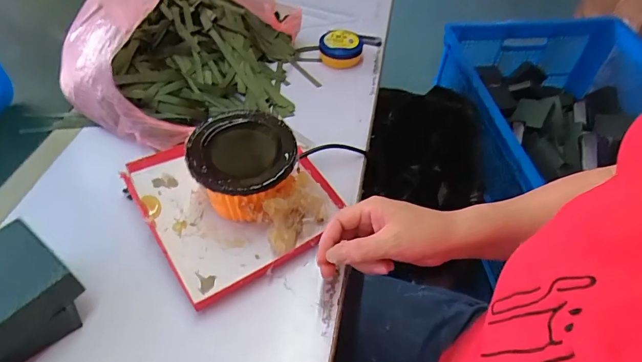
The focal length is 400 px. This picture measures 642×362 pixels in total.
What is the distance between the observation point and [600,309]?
21.2cm

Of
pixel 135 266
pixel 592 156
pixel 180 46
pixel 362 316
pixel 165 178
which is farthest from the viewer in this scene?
pixel 592 156

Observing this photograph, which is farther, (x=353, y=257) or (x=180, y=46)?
(x=180, y=46)

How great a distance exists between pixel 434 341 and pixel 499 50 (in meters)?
1.10

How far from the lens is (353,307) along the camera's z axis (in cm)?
55.9

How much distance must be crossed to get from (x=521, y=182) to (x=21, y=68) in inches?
43.91

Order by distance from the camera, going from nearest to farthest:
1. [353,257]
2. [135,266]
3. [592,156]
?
[353,257]
[135,266]
[592,156]

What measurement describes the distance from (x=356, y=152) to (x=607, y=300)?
349 mm

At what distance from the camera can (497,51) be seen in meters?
1.30

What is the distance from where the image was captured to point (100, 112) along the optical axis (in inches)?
20.78

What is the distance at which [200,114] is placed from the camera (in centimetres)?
56.1

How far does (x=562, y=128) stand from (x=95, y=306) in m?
1.24

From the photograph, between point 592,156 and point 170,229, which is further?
point 592,156

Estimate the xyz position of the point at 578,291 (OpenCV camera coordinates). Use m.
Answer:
(0.150, 0.064, 0.234)

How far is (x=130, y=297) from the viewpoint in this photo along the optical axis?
15.60 inches

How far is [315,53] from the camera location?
2.278 feet

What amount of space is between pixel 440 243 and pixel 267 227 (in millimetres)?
188

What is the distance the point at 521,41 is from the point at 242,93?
3.580ft

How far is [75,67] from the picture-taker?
0.55 m

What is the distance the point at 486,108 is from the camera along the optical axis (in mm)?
1109

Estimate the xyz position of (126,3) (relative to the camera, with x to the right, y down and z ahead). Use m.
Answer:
(-0.240, -0.218, 0.493)

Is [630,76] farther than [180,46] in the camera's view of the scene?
Yes

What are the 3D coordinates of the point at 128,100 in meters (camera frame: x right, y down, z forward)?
(-0.243, -0.101, 0.507)
